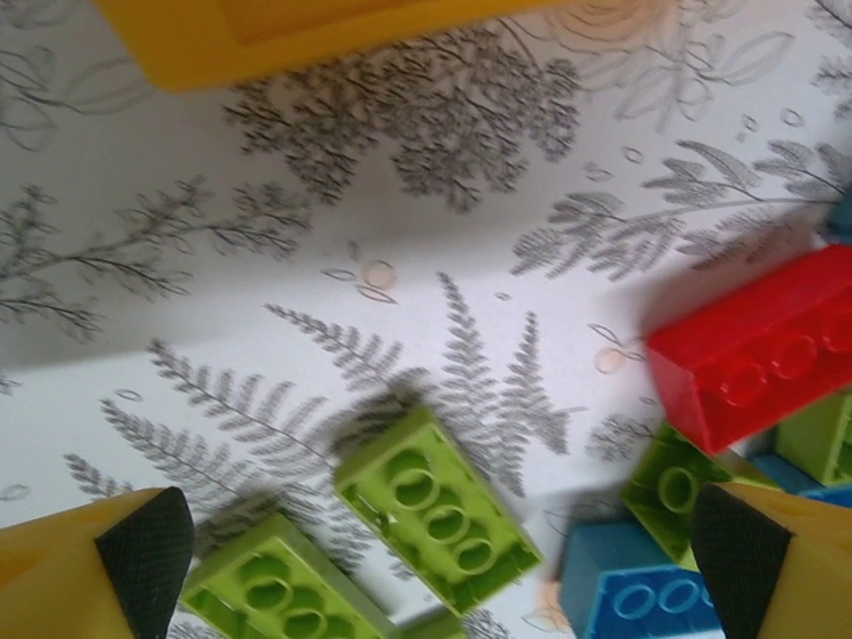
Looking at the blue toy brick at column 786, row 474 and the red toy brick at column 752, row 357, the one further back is the blue toy brick.
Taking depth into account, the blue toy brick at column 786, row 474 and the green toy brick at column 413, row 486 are 12 centimetres apart.
